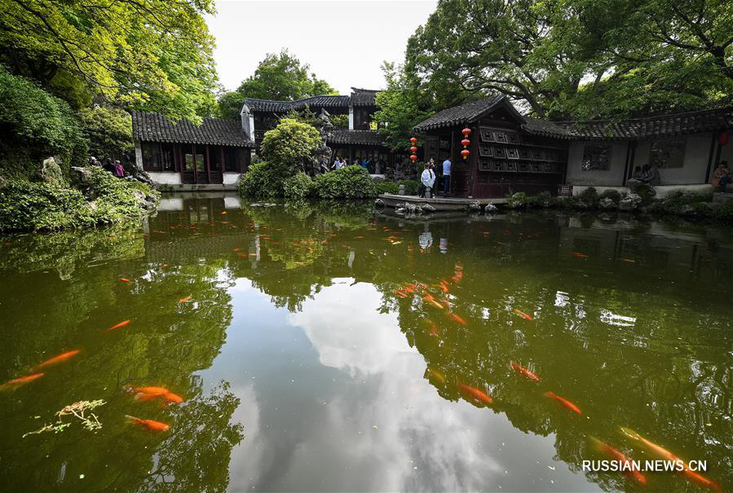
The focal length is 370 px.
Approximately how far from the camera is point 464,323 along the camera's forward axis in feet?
10.5

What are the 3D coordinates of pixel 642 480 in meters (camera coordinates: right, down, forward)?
(1.26, 1.06, 1.68)

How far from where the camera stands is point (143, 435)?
1.83 meters

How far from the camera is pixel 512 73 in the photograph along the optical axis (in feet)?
52.6

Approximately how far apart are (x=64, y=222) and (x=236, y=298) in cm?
528

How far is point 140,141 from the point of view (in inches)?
754

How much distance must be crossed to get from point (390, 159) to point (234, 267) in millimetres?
20064

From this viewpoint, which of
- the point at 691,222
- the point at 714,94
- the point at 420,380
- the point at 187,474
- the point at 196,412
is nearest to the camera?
the point at 187,474

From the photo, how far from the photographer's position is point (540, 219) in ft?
34.9

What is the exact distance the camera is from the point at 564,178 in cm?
1642

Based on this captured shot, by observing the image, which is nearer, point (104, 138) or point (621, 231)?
point (621, 231)

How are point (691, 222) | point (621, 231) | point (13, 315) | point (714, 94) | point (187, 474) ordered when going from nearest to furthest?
point (187, 474), point (13, 315), point (621, 231), point (691, 222), point (714, 94)

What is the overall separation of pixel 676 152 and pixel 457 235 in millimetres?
12673

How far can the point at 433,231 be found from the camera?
27.0 ft

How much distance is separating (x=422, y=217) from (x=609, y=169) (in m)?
10.5

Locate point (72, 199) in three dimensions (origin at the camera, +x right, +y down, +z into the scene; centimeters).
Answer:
(-576, -93, 723)

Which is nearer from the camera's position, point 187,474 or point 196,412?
point 187,474

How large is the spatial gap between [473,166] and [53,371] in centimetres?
1281

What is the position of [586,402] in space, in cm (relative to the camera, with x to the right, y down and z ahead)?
(130, 92, 217)

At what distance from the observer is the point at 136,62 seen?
7926 millimetres

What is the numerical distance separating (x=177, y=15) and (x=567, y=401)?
328 inches

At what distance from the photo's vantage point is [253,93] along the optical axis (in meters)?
30.9

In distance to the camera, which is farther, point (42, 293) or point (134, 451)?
point (42, 293)
